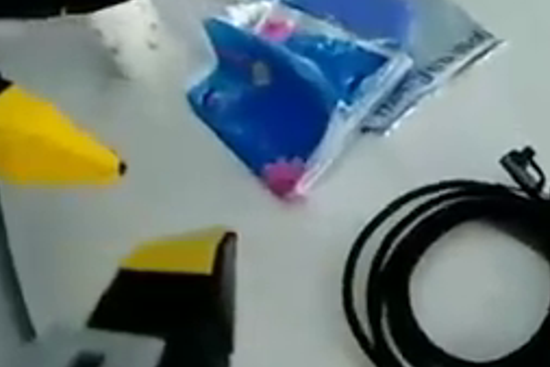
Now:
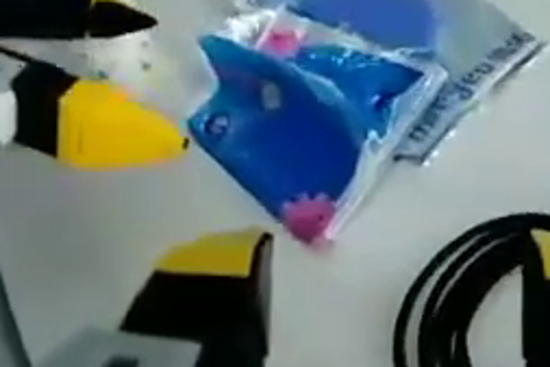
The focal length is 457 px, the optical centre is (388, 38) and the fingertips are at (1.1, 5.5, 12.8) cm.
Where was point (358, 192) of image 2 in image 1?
[327, 156]
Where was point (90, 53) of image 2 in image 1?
[101, 30]
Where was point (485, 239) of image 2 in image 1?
[432, 202]
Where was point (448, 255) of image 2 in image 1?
[394, 211]
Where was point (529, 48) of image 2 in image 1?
[486, 44]
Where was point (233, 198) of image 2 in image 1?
[222, 160]
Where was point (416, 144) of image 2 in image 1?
[380, 118]
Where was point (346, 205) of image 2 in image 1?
[316, 166]
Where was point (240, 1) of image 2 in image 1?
out of view
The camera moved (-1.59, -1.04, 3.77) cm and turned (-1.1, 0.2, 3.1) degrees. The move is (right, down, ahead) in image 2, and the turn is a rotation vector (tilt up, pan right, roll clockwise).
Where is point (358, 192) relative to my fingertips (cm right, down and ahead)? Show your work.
Match in image 1: (327, 156)
Lens distortion: too large to triangulate
Depth ~ 19.6 cm
Right of the camera ~ -1.4 cm
Down from the camera ~ 6.9 cm
Offset = (right, down, depth) - fingertips = (-1.4, 6.9, 19.6) - (1.1, 5.5, 12.8) = (-2.5, 1.4, 6.8) cm
Would closing now pinch that exact spot? no
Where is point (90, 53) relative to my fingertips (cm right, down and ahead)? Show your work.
Match in image 1: (101, 30)
Lens distortion: too large to triangulate
Depth ~ 26.0 cm
Right of the camera ~ -20.1 cm
Down from the camera ~ 1.0 cm
Offset = (right, down, depth) - fingertips = (-20.1, 1.0, 26.0) - (1.1, 5.5, 12.8) = (-21.2, -4.5, 13.2) cm
Would closing now pinch that exact spot? no
